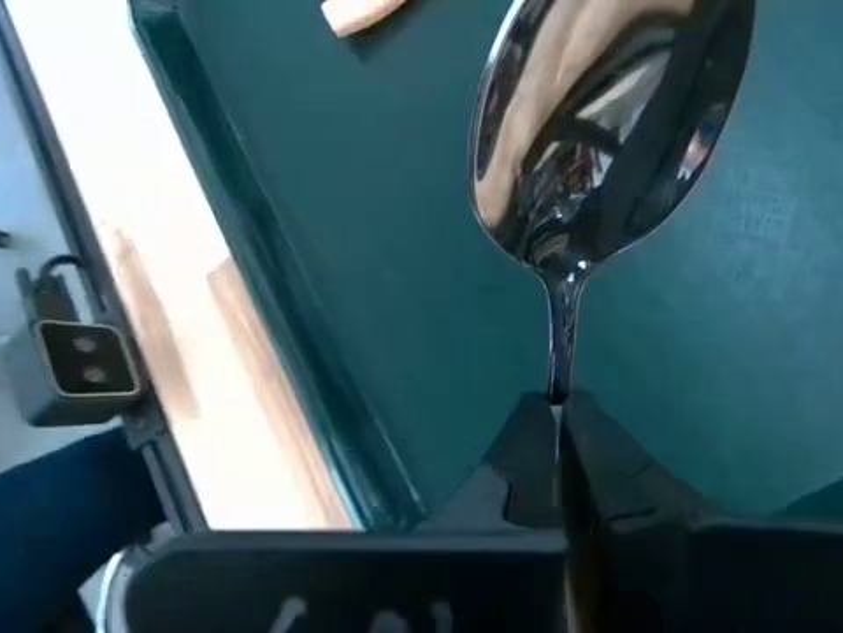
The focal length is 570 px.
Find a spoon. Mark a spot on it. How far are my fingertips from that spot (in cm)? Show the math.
Where the fingertips would meet: at (542, 418), depth ≈ 10.9 cm
Spoon: at (612, 76), depth ≈ 10.2 cm
Ahead = object depth - fingertip depth = 10.2 - 10.9 = -0.7 cm
Right of the fingertips ≈ 1.2 cm
Down from the fingertips ≈ -6.3 cm
Straight-line distance = sqrt(ahead^2 + right^2 + down^2) = sqrt((-0.7)^2 + 1.2^2 + (-6.3)^2) = 6.5 cm
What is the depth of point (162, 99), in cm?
31.5
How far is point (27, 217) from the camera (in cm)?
159.5
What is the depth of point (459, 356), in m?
0.259
